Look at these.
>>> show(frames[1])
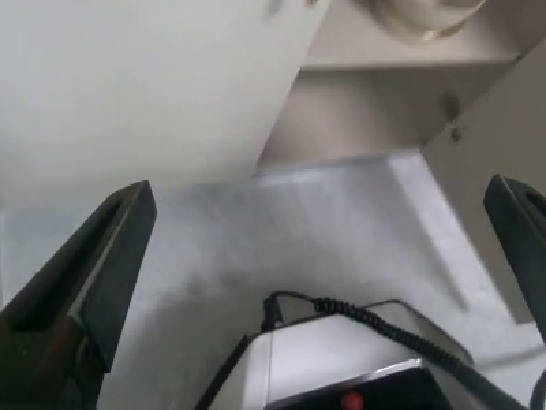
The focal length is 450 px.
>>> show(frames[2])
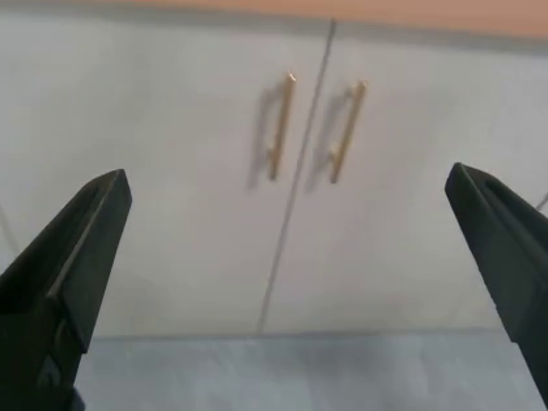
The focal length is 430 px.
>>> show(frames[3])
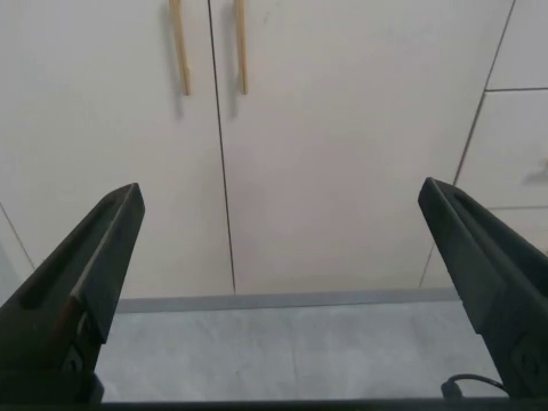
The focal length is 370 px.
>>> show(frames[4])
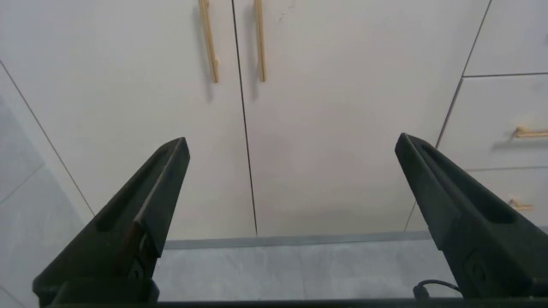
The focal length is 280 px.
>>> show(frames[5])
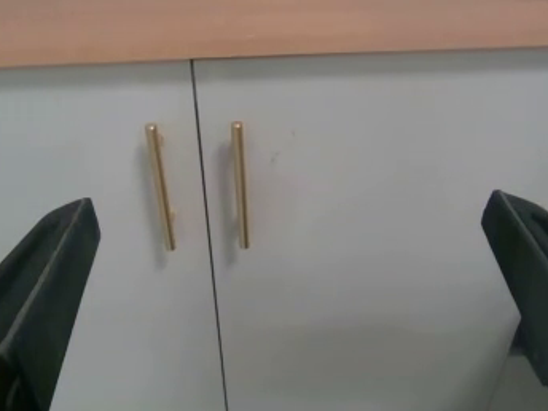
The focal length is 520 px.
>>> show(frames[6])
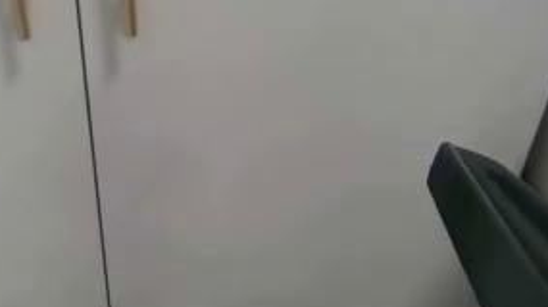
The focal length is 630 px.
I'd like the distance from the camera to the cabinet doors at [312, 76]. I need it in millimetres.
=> 552
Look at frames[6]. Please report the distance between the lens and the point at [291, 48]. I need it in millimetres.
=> 535
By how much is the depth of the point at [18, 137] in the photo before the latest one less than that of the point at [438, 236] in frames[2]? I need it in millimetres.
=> 215
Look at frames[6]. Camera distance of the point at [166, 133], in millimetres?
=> 553
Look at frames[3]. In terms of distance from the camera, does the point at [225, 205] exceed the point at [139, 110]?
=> yes
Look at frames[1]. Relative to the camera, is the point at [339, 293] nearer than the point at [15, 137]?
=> no
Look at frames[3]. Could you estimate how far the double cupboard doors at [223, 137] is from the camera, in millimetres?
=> 594
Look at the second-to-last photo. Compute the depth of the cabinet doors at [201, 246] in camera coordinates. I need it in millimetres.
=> 597
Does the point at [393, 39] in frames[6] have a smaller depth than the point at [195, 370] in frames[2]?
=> yes
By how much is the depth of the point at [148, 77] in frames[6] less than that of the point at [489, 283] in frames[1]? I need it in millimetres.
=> 488
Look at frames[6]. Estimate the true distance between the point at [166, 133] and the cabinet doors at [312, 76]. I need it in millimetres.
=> 134
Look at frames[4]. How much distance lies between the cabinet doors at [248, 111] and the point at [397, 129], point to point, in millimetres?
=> 306
